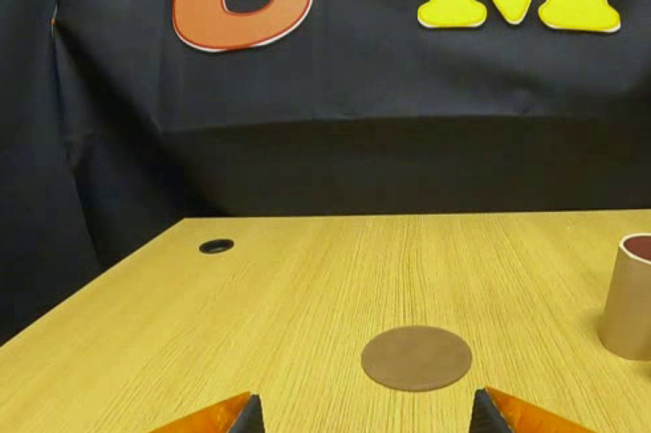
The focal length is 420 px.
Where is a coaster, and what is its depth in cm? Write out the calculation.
Pixel: (416, 359)
Edges: (359, 359), (472, 359)
Apparent size = 472 − 359 = 113 px
True size ≈ 9.5 cm
Depth = focal length × true size ÷ apparent size = 420 × 9.5 ÷ 113 = 35.3 cm
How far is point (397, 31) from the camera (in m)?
0.599
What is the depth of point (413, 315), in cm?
41.1
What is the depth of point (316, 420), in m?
0.271
